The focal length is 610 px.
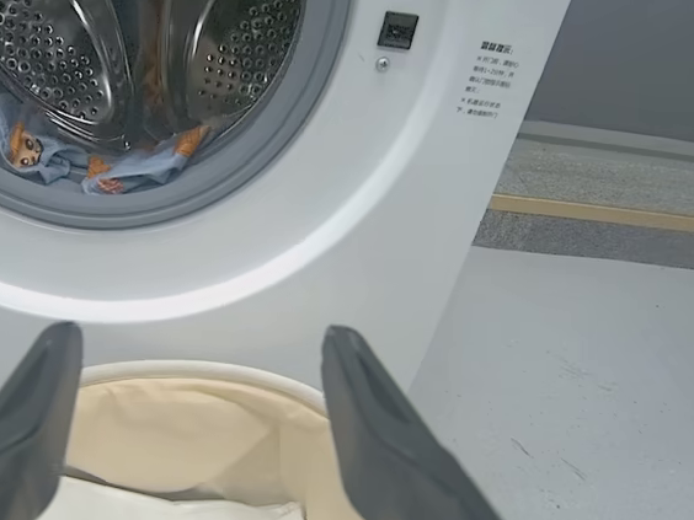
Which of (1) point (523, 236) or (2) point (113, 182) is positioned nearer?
(2) point (113, 182)

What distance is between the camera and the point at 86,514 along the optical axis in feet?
1.52

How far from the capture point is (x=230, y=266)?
486 mm

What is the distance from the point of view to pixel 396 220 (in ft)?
1.54

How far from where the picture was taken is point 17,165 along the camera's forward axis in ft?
1.44

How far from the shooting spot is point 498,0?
393 mm

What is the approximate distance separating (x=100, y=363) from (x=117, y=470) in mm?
95

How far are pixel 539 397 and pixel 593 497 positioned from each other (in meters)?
0.17

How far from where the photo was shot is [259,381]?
505 mm

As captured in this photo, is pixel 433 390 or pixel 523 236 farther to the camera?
pixel 523 236

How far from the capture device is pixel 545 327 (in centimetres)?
112.7

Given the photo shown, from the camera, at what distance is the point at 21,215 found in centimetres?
43.5

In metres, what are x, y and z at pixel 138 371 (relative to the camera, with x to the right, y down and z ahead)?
(-0.172, 0.094, 0.480)

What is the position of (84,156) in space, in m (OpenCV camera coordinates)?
(-0.220, -0.088, 0.482)

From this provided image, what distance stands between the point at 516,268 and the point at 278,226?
2.957 ft

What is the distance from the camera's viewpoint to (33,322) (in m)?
0.46

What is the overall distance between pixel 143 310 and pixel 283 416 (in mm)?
149

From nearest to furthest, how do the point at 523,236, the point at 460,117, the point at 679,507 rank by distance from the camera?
the point at 460,117, the point at 679,507, the point at 523,236

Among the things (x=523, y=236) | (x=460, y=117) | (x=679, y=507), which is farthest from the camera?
(x=523, y=236)

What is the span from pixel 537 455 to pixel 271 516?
0.44 m

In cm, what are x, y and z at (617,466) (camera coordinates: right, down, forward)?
(34.9, 27.3, 86.5)

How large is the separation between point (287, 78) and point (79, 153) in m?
0.20
